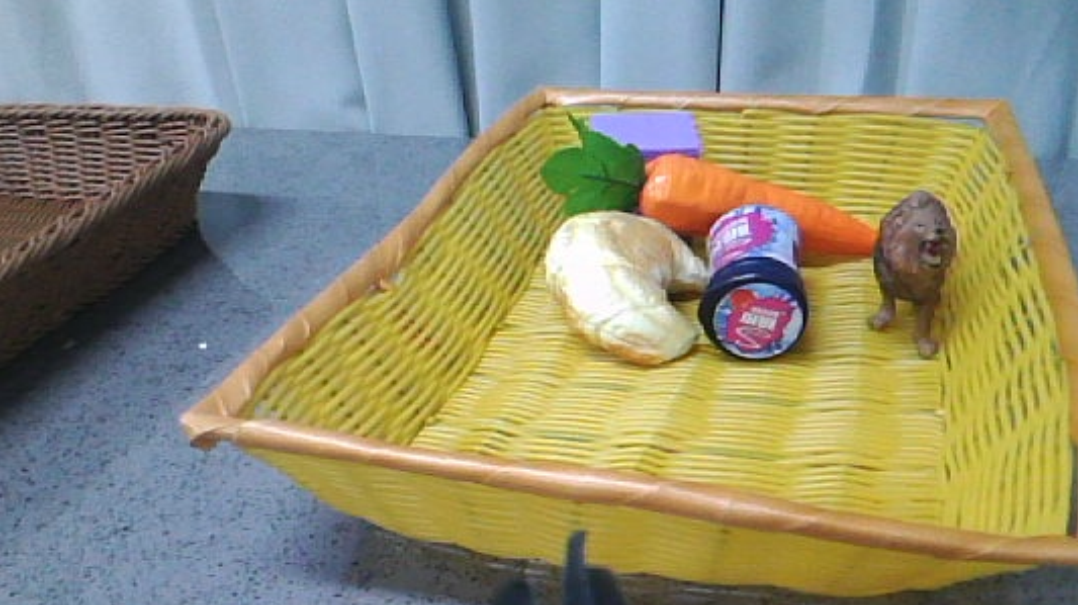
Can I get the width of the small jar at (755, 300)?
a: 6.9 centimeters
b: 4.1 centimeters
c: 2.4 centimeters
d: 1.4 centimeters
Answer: b
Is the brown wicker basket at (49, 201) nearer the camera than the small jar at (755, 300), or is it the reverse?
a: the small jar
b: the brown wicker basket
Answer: a
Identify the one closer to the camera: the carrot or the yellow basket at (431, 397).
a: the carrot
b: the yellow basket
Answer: b
